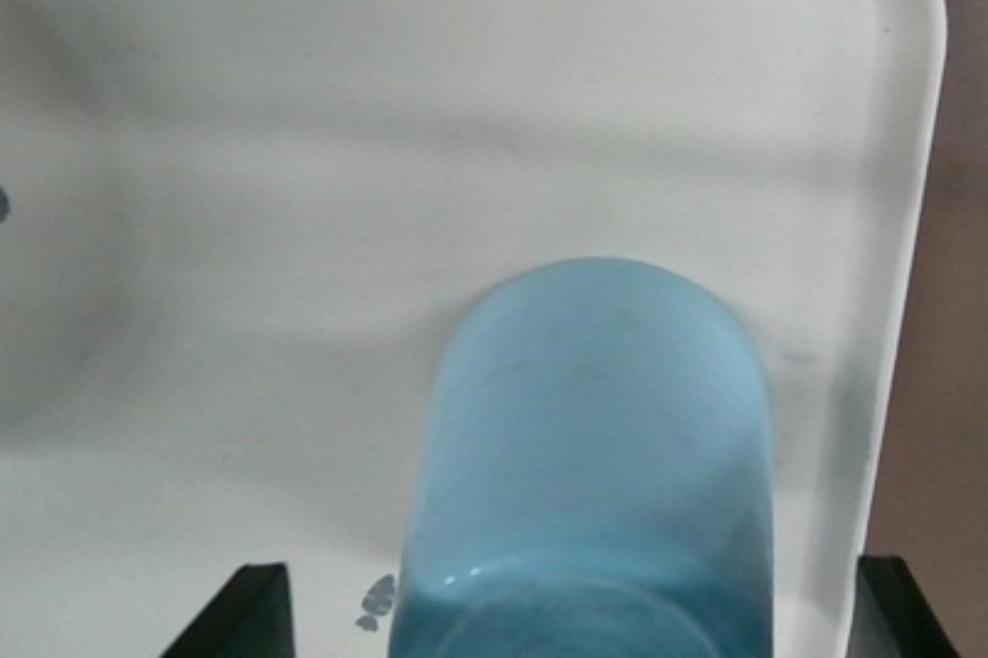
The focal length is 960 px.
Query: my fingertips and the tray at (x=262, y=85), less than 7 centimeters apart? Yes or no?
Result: No.
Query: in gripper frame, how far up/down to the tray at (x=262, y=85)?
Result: 8.6 centimeters up.
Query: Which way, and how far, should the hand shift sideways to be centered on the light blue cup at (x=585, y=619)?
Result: 0.4 centimeters to the right.
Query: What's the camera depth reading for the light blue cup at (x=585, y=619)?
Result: 12.3 centimeters.
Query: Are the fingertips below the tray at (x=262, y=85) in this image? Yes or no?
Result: Yes.
